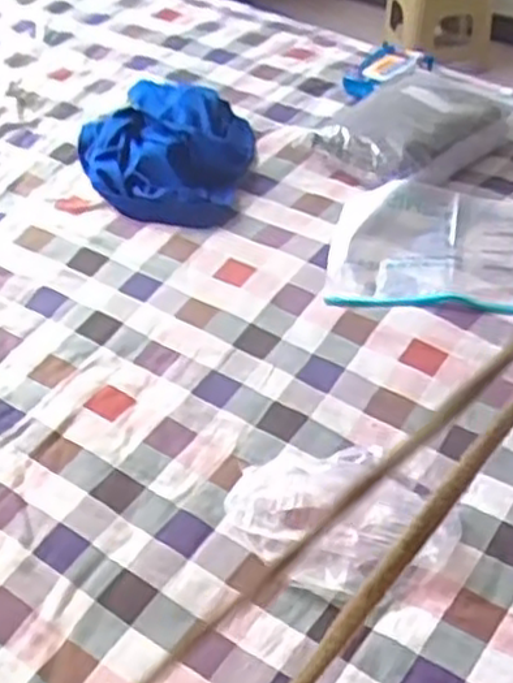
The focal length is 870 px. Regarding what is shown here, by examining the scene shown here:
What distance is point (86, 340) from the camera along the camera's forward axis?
1.133 m

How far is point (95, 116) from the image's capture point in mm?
1459

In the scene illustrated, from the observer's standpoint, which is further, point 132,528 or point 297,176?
point 297,176

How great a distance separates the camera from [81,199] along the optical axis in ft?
4.280

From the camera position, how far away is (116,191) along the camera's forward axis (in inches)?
50.11

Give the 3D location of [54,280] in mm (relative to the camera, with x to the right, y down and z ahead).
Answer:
(-284, -85, 1215)

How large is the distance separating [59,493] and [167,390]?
0.626ft

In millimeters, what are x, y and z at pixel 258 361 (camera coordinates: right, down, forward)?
(2, 26, 1115)

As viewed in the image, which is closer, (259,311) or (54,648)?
(54,648)

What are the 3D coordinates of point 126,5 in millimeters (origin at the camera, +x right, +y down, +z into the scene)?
(-236, -604, 1621)

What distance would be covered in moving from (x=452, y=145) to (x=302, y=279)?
31.8 centimetres

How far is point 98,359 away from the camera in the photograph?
112.4 centimetres

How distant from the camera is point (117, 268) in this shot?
1229 millimetres

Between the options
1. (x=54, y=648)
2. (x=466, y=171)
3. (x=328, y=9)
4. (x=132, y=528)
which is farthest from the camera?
(x=328, y=9)

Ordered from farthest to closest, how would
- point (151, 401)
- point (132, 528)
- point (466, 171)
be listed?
point (466, 171), point (151, 401), point (132, 528)

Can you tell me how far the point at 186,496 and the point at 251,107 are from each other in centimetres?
74.5

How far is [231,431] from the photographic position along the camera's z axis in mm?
1039

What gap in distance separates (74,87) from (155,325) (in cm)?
56.3

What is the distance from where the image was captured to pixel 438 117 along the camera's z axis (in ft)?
4.409

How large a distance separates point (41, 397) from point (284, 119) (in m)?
0.644

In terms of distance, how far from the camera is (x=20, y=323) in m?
1.168

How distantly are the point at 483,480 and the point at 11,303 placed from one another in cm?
66.4

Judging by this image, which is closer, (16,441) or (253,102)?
(16,441)
